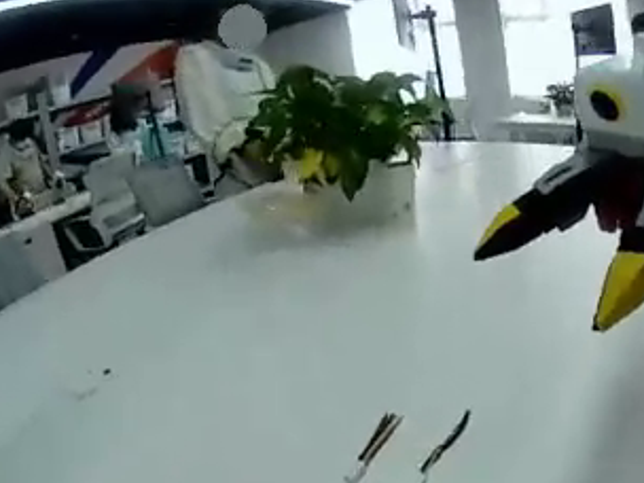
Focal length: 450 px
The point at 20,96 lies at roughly 448.9 centimetres from the camera.
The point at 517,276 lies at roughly 55.9 centimetres from the camera.
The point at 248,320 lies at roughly 56.3 centimetres from the camera.
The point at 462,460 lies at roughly 28.3 centimetres from the camera.
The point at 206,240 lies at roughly 99.5 centimetres from the camera.
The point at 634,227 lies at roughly 22.9 centimetres from the camera.
